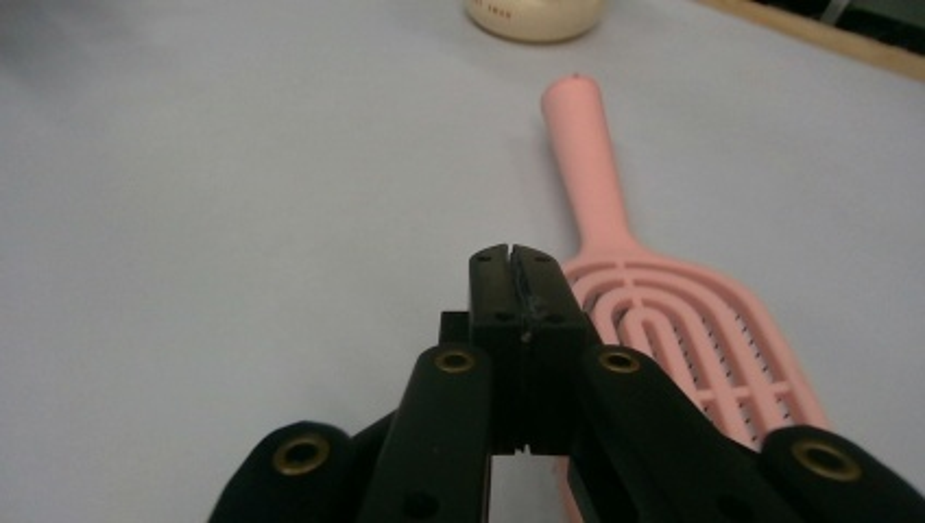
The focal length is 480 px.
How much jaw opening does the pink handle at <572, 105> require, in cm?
2.2 cm
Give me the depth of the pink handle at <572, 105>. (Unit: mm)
224 mm
